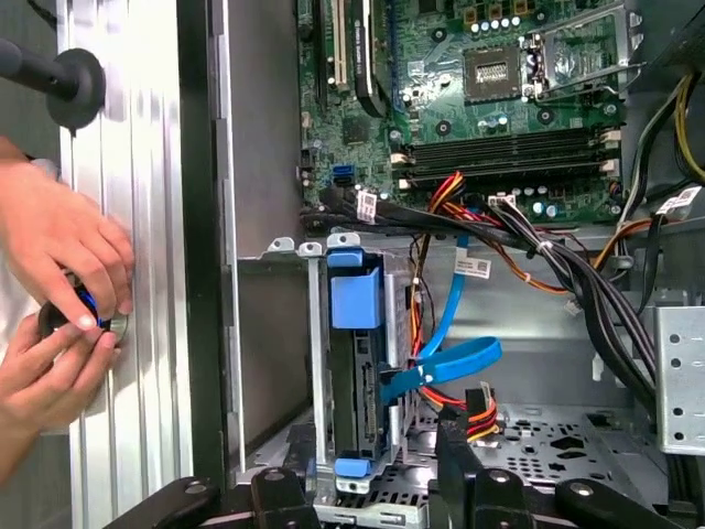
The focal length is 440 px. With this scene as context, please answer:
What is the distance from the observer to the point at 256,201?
297 mm

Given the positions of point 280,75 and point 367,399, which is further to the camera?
point 280,75

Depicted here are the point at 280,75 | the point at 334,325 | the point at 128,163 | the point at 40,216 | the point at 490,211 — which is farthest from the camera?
the point at 128,163

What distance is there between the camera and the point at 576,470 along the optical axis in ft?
0.834

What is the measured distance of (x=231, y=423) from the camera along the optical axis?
0.747 ft

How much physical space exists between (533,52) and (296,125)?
0.193m

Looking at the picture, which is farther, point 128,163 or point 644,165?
point 128,163

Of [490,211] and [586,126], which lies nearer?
[490,211]

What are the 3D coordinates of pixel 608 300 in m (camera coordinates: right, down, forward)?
(0.145, 0.018, 0.244)

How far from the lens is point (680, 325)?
0.177 m

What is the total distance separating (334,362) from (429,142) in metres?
0.203

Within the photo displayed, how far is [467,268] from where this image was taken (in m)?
0.302

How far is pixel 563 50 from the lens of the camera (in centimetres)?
31.5

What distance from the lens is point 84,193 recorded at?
0.466m

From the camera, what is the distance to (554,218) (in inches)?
12.69

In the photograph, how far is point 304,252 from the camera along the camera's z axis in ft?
0.738

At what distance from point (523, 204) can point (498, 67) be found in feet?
0.349

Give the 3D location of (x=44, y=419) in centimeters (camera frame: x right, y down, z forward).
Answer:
(-29.3, 14.4, 41.4)

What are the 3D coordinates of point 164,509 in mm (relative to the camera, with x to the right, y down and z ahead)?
(-41, 53, 95)

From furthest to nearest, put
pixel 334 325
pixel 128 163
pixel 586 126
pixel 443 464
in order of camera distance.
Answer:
pixel 128 163, pixel 586 126, pixel 334 325, pixel 443 464

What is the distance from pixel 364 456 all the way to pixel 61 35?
0.536m

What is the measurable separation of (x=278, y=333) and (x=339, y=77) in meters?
0.208

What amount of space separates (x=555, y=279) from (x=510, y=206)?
0.270ft
